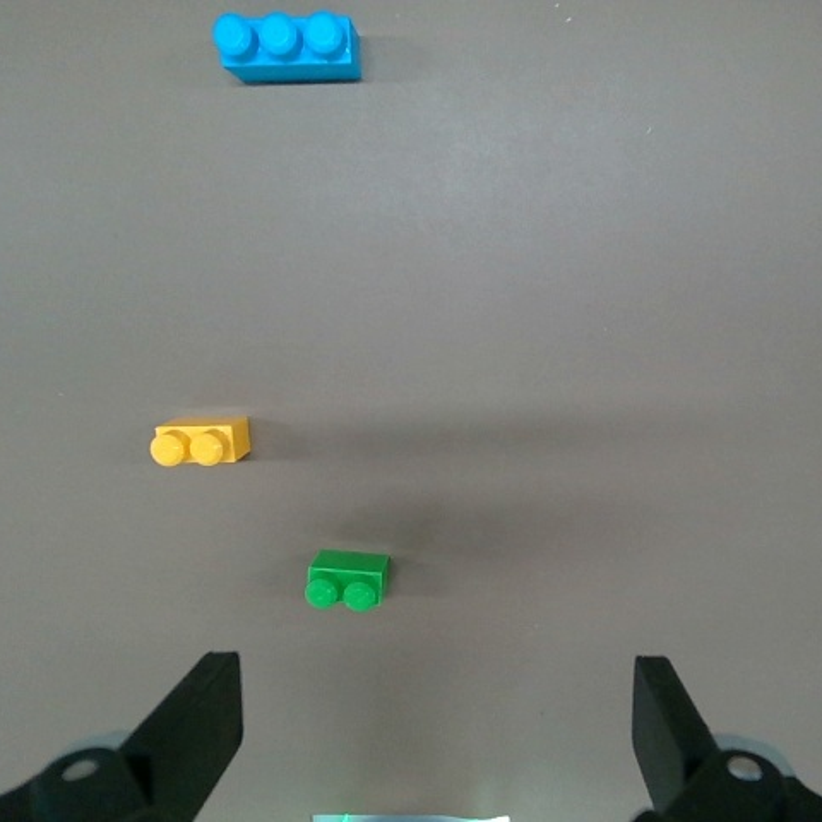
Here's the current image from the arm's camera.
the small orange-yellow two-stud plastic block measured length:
7 centimeters
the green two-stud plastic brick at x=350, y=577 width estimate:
7 centimeters
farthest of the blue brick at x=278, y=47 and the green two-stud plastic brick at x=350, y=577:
The green two-stud plastic brick
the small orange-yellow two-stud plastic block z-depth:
52 centimeters
